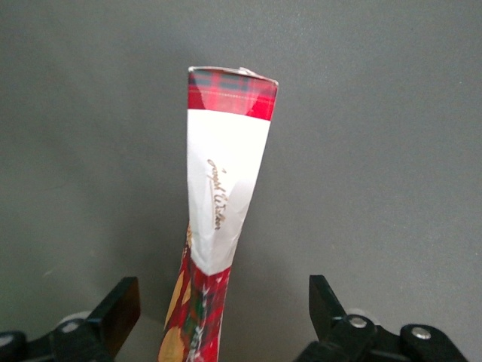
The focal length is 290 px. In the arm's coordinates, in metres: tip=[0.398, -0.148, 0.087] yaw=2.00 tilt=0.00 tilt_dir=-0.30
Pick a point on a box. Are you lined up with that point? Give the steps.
Box: at (220, 189)
Where the gripper would land: (221, 278)
Gap right in the image: about 0.003 m
Gap up in the image: about 0.056 m
Image right, in the arm's axes = (cos(yaw), sin(yaw)) = (cos(2.00), sin(2.00)) = (-0.416, 0.909)
Image up, in the arm's axes = (-sin(yaw), cos(yaw)) = (-0.909, -0.416)
Move = gap right * image right + gap up * image up = 0.003 * (-0.416, 0.909) + 0.056 * (-0.909, -0.416) = (-0.052, -0.021) m
Target = tip + move = (0.398, -0.148) + (-0.052, -0.021) = (0.346, -0.169) m
Distance to move = sqrt((-0.052)^2 + (-0.021)^2) = 0.056 m
Lined up (within 0.02 m)? 0.056 >= 0.02, so no
